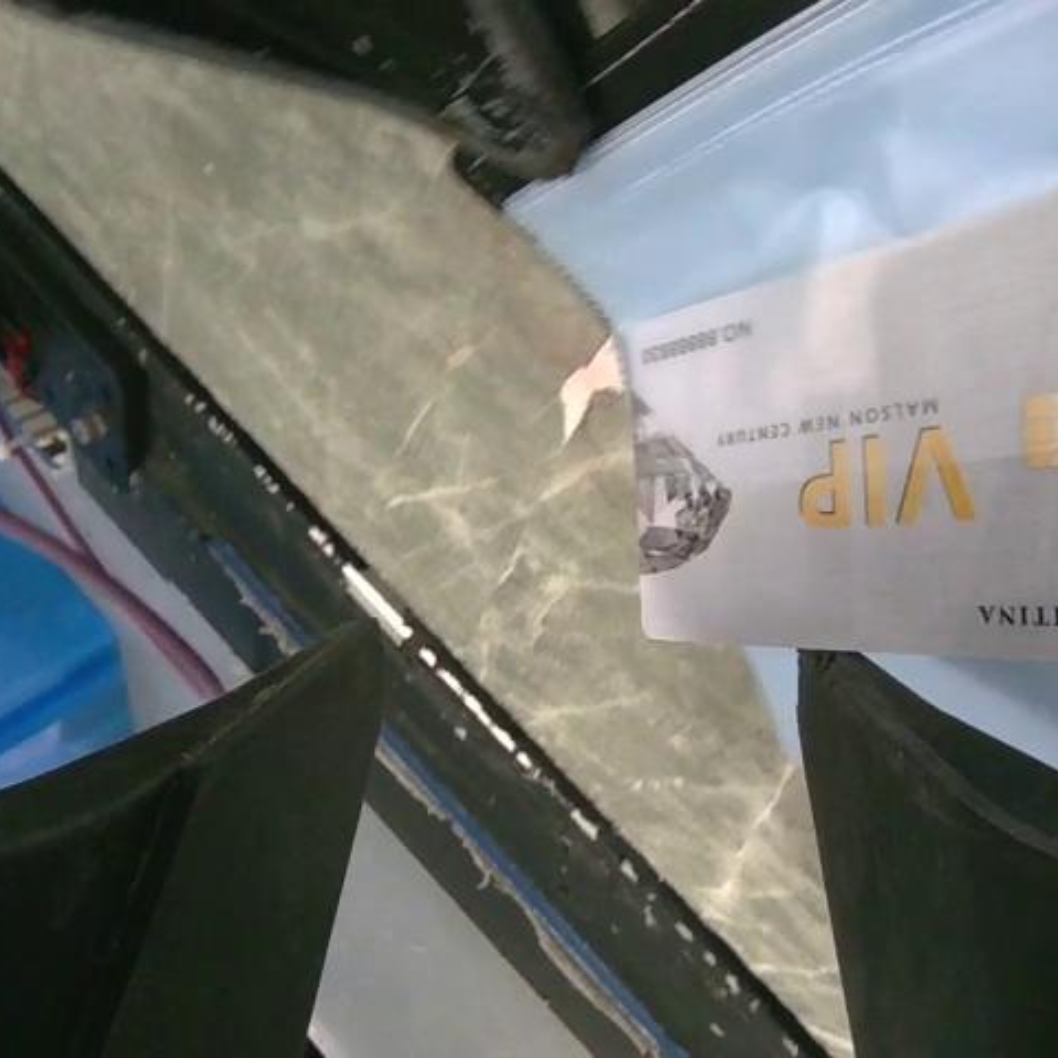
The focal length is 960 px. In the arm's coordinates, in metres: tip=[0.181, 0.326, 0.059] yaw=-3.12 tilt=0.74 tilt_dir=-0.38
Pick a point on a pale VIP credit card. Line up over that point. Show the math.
Pale VIP credit card: pixel (904, 424)
Going straight down, the gripper lands at: (760, 509)
Gap right in the picture ~ 0.036 m
Gap up in the picture ~ 0.042 m
Picture right, in the arm's axes = (cos(yaw), sin(yaw)) = (cos(-3.12), sin(-3.12)) = (-1.000, -0.022)
Picture up, in the arm's axes = (-sin(yaw), cos(yaw)) = (0.022, -1.000)
Move = gap right * picture right + gap up * picture up = 0.036 * (-1.000, -0.022) + 0.042 * (0.022, -1.000) = (-0.035, -0.043) m
New position = tip + move = (0.181, 0.326) + (-0.035, -0.043) = (0.146, 0.283) m
Distance to move = sqrt((-0.035)**2 + (-0.043)**2) = 0.055 m
Lined up to begin with (within 0.02 m)? 0.055 >= 0.02, so no
